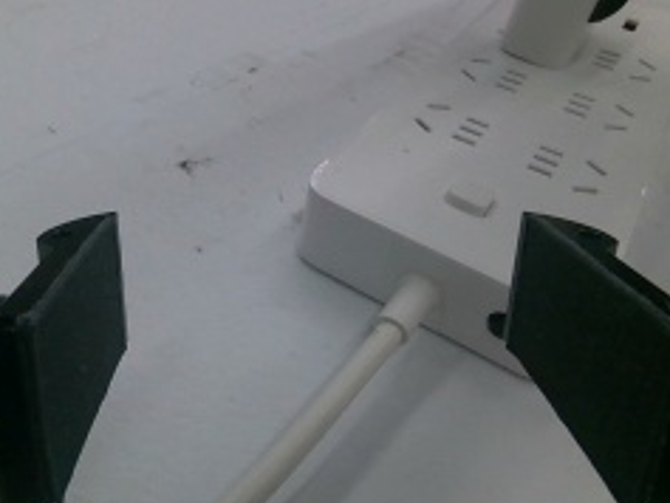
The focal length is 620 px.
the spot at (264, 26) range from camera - 0.310 m.
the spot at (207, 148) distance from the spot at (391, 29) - 0.141 m.
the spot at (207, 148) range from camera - 0.234 m.
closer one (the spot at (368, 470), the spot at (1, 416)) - The spot at (1, 416).
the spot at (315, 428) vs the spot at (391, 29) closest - The spot at (315, 428).
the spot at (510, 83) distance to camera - 0.237 m.
